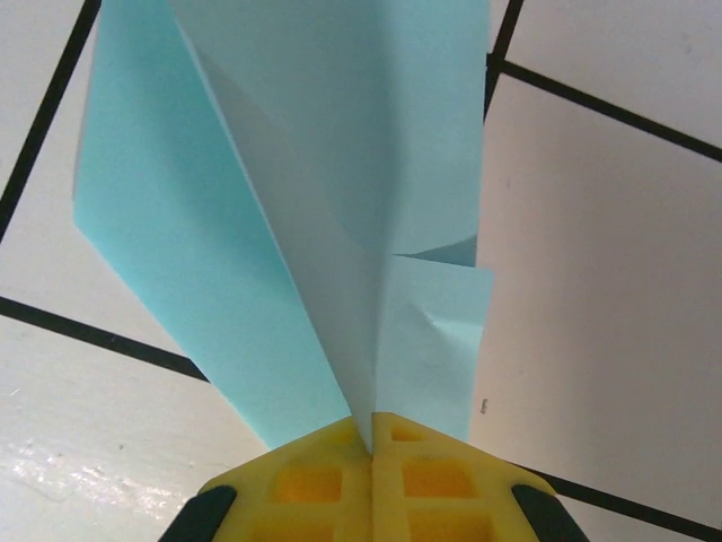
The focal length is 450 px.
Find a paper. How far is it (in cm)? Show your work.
Location: (346, 104)
Opposite edges: (78, 222), (477, 222)
Apparent size = 477 - 78 = 399 px
True size ~ 9.8 cm
Distance from the camera = focal length * true size / apparent size = 450 * 9.8 / 399 = 11.1 cm
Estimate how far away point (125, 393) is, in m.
0.104
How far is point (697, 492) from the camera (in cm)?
11.8
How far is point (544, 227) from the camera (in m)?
0.117
